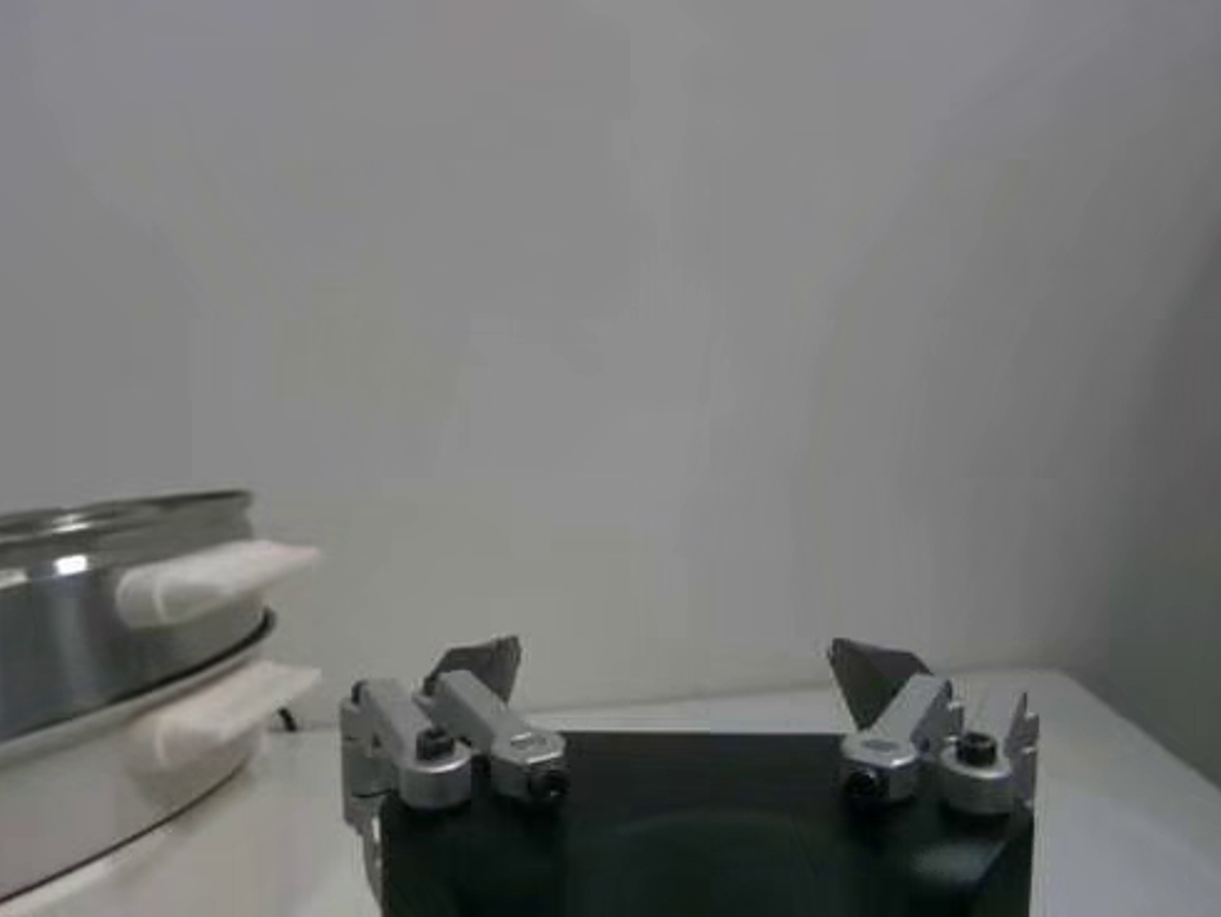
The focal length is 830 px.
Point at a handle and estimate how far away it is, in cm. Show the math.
Location: (173, 591)
Endpoints: (117, 606), (320, 553)
Span in the image = √((320 − 117)² + (606 − 553)²) = 210 px
True span ≈ 8.5 cm
Depth = focal length × true span ÷ span in the image = 830 × 8.5 ÷ 210 = 33.6 cm
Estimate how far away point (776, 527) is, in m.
0.637
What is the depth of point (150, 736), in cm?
31.9
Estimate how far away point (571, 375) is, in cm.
63.8
